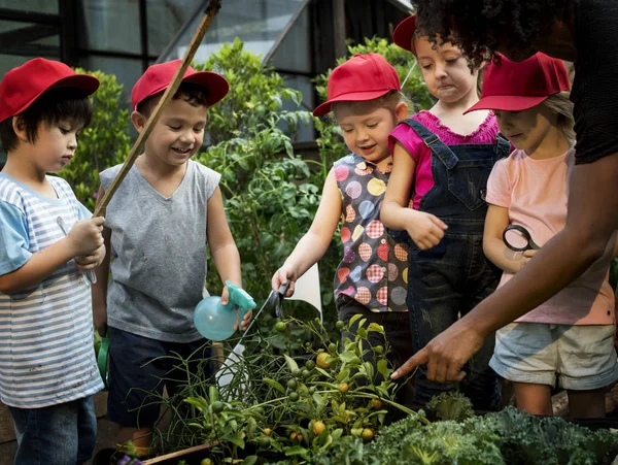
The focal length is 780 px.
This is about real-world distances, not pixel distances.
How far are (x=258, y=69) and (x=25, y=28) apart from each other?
3.70m

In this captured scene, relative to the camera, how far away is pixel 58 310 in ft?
7.79

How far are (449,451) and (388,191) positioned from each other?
1317mm

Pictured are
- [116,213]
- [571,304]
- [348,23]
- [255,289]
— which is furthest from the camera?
[348,23]

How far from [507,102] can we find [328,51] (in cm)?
765

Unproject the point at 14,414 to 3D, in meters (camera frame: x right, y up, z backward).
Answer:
(-0.90, -0.56, -2.37)

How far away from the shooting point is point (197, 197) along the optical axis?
2.82m

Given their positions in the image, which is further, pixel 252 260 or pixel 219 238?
pixel 252 260

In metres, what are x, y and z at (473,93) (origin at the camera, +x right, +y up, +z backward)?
(0.56, 0.47, -2.63)

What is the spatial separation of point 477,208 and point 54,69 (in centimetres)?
142

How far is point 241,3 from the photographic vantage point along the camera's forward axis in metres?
8.23

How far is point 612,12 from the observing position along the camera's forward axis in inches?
63.5

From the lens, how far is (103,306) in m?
2.90

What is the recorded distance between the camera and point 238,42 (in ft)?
15.1

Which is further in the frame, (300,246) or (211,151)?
(211,151)

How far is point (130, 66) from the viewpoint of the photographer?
8.25m

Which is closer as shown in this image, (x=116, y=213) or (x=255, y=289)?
(x=116, y=213)

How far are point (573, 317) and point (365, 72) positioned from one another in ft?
3.57

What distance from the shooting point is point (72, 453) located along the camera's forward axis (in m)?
2.37

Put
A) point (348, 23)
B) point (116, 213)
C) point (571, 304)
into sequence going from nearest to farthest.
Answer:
1. point (571, 304)
2. point (116, 213)
3. point (348, 23)

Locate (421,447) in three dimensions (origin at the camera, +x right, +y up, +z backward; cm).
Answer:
(20, -38, -139)

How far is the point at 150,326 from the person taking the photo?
2689 mm

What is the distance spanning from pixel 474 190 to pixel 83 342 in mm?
1326
